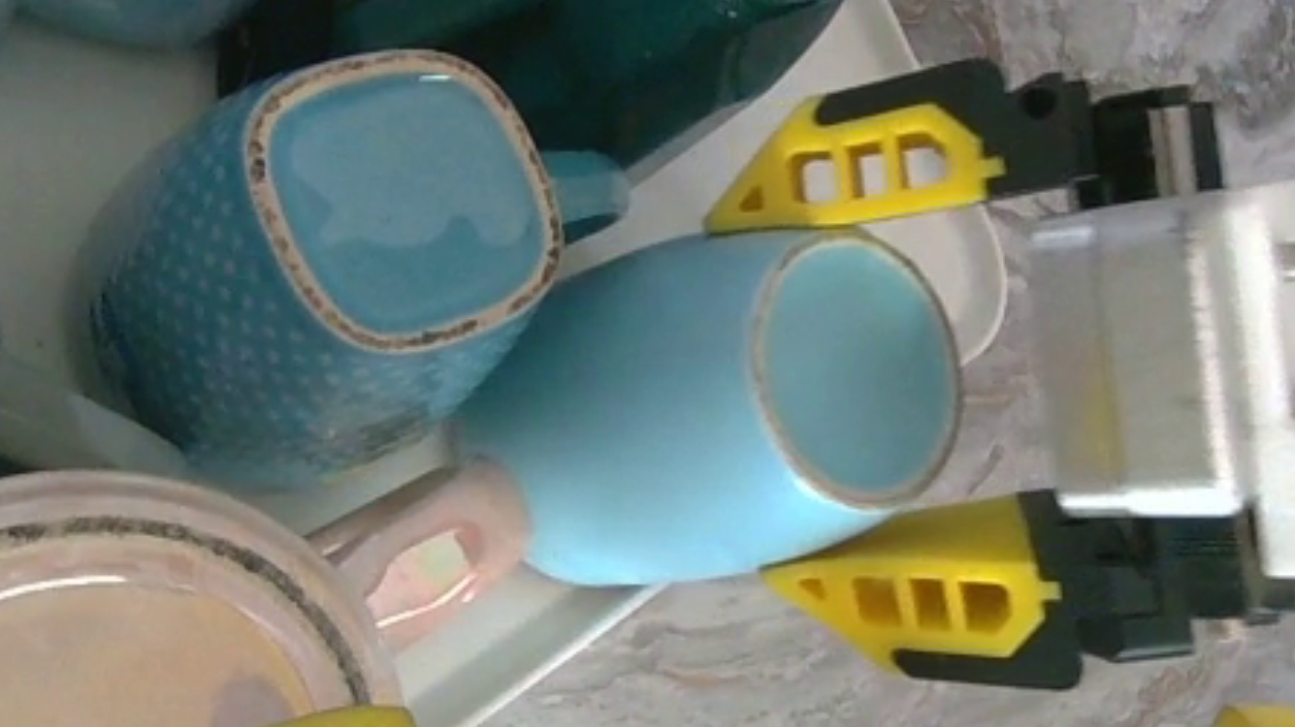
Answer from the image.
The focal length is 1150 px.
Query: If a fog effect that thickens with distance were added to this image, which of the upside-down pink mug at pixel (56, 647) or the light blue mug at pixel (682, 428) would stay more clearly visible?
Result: the upside-down pink mug
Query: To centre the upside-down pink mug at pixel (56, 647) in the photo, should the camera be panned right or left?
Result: left
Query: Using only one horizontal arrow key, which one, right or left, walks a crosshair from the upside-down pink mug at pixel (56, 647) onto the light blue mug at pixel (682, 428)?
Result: right
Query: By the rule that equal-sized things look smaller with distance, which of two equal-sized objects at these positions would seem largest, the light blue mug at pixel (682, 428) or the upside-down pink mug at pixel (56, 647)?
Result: the upside-down pink mug
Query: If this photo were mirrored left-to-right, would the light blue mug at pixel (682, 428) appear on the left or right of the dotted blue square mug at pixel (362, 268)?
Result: left
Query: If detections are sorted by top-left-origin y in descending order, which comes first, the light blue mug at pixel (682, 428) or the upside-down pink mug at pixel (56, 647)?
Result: the upside-down pink mug
